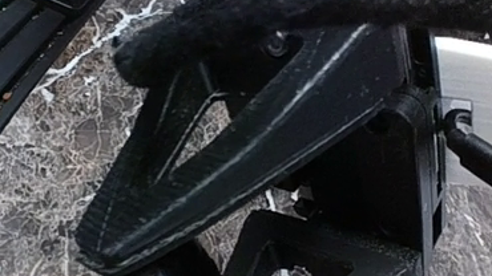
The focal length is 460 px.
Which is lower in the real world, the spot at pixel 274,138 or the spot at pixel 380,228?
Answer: It's the spot at pixel 380,228.
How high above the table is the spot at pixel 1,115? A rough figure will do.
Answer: It's 0 inches up.
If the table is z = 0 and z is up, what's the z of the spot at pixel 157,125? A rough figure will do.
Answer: Its height is 6 inches.
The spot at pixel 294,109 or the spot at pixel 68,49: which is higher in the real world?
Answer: It's the spot at pixel 294,109.
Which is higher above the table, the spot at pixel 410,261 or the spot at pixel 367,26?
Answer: It's the spot at pixel 367,26.
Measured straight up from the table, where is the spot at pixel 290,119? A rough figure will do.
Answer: Its height is 7 inches.
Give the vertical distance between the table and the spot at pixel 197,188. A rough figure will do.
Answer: It's 7 inches up.
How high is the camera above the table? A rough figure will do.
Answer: The camera is at 9 inches.
